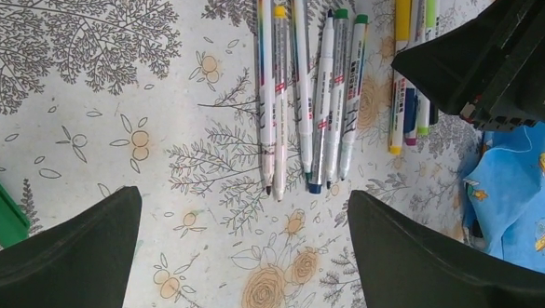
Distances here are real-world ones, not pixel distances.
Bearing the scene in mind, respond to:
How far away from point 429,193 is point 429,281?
0.364m

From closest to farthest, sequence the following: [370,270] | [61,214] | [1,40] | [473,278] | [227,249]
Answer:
[473,278] → [370,270] → [1,40] → [61,214] → [227,249]

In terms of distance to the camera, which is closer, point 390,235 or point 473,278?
point 473,278

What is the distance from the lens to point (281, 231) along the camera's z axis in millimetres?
292

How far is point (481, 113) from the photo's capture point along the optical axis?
0.260 metres

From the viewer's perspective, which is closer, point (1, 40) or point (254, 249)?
point (1, 40)

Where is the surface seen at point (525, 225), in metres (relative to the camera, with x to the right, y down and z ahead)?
(0.320, 0.091, 0.522)

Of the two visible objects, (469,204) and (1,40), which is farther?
(469,204)

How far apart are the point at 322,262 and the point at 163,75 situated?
0.197 metres

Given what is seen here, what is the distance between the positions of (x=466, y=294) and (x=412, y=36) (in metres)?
0.317

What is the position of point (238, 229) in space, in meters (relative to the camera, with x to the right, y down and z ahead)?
(-0.023, 0.050, 0.265)

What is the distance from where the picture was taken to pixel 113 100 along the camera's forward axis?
20.1 cm

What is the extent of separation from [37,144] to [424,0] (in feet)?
1.051

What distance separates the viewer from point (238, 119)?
0.254 meters

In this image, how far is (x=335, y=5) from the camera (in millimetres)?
302

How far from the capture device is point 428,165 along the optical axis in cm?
41.8

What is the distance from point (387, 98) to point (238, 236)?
18.5cm

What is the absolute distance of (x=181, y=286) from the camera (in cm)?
24.1

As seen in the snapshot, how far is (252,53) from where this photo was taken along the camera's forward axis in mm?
256

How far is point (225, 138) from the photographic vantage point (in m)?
0.250

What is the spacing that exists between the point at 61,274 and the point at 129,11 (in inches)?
6.14

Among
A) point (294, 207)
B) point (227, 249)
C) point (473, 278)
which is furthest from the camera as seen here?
point (294, 207)

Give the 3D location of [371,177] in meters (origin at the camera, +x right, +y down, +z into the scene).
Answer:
(0.086, 0.020, 0.356)
